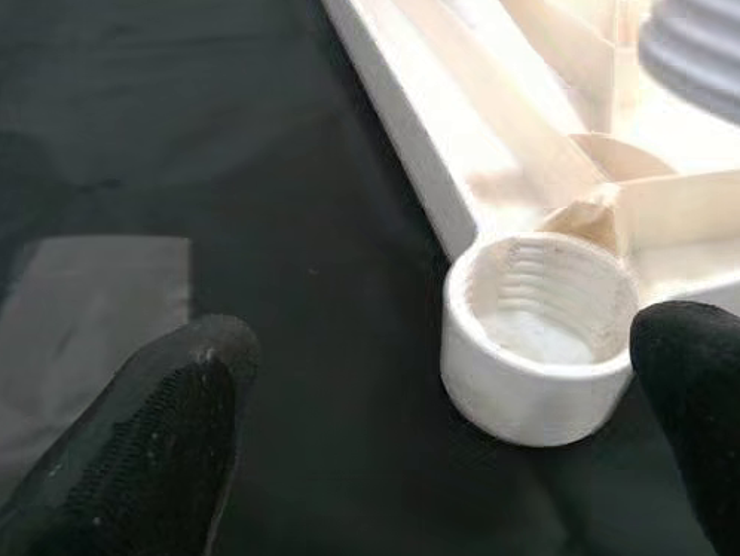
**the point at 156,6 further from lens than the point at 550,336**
Yes

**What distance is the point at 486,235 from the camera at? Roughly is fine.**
0.19 meters

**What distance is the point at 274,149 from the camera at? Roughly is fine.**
0.29 meters

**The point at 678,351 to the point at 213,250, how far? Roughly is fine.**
0.19 meters

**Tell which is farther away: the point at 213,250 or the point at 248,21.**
The point at 248,21

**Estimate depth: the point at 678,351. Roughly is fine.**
0.09 meters

